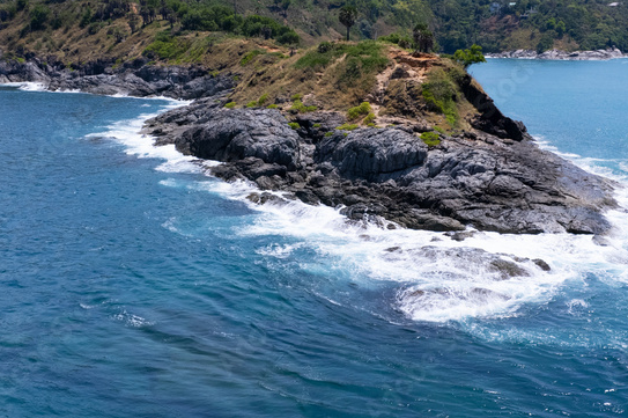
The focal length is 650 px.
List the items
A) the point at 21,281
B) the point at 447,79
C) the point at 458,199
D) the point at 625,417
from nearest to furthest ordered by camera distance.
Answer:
the point at 625,417, the point at 21,281, the point at 458,199, the point at 447,79

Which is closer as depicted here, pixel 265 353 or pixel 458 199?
pixel 265 353

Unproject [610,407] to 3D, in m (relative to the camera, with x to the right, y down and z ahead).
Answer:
(12.98, 8.61, 28.77)

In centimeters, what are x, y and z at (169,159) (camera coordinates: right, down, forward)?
(-1653, -581, 7552)

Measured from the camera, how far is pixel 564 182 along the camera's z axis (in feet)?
192

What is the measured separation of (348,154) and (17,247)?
96.1 ft

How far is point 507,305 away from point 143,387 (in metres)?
21.0

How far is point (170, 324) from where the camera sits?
121 ft

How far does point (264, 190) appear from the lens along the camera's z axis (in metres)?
62.5

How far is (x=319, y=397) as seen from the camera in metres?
29.8

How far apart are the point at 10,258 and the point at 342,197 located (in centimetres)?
2650

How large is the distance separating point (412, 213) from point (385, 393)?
2516 cm

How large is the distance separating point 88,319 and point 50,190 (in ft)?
97.1

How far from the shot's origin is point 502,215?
5167 cm

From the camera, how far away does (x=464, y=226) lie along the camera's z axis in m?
51.3

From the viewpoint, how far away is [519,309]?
38215 mm

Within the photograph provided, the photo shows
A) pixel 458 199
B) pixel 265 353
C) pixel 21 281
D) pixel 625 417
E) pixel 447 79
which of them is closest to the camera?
pixel 625 417

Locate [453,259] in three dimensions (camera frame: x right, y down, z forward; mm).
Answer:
(9687, 3460, 44965)

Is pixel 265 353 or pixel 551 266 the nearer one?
pixel 265 353

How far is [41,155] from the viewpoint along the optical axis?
77.3 m

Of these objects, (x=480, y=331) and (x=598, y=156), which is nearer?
(x=480, y=331)

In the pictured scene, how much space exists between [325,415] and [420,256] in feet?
63.6

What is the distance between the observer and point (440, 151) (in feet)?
195
